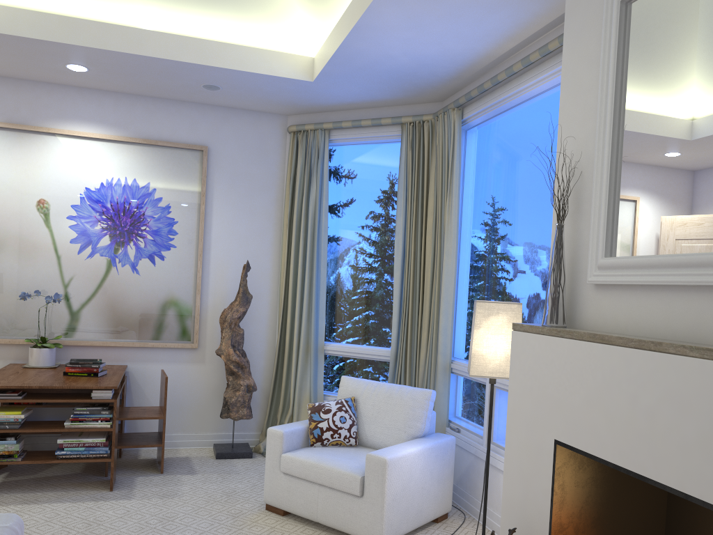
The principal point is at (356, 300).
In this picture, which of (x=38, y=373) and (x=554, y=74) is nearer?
(x=554, y=74)

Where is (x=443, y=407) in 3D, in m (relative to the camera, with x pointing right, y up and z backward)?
(0.53, -0.66, -3.80)

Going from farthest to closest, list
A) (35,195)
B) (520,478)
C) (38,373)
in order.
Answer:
1. (35,195)
2. (38,373)
3. (520,478)

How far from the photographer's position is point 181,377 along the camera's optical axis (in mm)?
4477

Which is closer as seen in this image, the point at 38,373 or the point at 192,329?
the point at 38,373

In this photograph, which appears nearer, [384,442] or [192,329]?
[384,442]

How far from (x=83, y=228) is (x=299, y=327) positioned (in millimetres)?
1640

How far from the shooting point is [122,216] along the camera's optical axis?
4.32 metres

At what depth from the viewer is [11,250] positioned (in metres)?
4.12

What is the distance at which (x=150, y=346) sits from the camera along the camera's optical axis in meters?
4.38

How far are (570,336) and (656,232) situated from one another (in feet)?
1.31

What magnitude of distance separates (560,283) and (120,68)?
3084 millimetres

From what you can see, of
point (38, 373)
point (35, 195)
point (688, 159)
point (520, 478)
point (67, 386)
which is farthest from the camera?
point (35, 195)

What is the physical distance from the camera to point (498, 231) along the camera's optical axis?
11.4ft

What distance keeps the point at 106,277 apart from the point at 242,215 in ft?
3.44

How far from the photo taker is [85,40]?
3.46 meters

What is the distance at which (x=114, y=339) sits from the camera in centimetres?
433

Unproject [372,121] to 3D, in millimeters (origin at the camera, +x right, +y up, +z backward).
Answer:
(108, 1230, -4238)

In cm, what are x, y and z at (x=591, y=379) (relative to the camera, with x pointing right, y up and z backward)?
(69, -23, -181)

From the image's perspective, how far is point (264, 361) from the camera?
4.65 m

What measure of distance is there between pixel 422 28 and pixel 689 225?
6.10ft

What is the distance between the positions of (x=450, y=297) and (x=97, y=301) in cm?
243

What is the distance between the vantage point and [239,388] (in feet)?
14.2
